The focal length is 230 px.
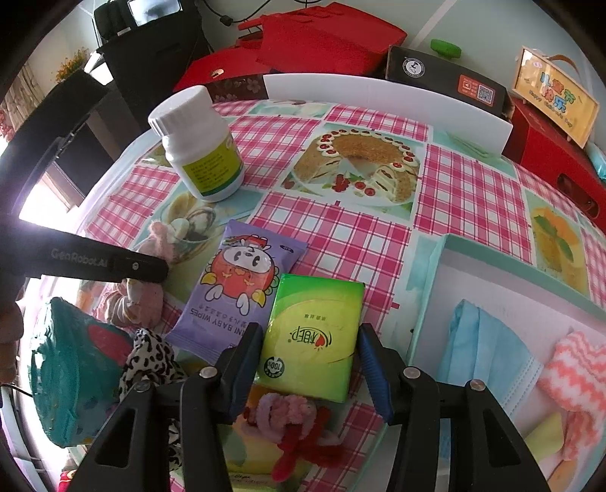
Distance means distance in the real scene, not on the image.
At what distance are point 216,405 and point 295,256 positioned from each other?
107 millimetres

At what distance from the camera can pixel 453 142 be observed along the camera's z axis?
201 millimetres

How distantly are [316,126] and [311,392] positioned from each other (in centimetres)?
25.8

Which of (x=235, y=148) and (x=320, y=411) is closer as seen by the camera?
(x=320, y=411)

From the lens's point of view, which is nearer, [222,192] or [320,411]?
[320,411]

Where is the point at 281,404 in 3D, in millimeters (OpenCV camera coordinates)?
(-12, 65, 95)

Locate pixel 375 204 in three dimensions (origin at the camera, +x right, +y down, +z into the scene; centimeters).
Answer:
(5.3, -4.9, 17.3)

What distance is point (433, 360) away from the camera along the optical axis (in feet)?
0.376

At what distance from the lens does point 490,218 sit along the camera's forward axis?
0.510 ft

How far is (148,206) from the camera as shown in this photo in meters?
0.213

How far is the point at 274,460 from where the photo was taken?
0.101 meters

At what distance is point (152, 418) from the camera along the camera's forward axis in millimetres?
51

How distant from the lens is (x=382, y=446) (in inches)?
3.79

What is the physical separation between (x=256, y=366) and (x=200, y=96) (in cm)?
17.6

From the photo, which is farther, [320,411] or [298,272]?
[298,272]

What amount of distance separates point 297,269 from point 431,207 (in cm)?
11.9

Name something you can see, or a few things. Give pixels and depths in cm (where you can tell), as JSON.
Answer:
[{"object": "open box", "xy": [491, 260], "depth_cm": 11.6}, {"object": "blue face mask", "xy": [489, 348], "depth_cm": 8.9}, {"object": "green tissue pack", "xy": [314, 332], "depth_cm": 11.0}, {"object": "pink zigzag cloth", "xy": [575, 367]}, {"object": "pink-and-red chenille scrunchie", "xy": [291, 419], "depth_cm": 9.2}]

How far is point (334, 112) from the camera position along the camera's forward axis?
24.2cm
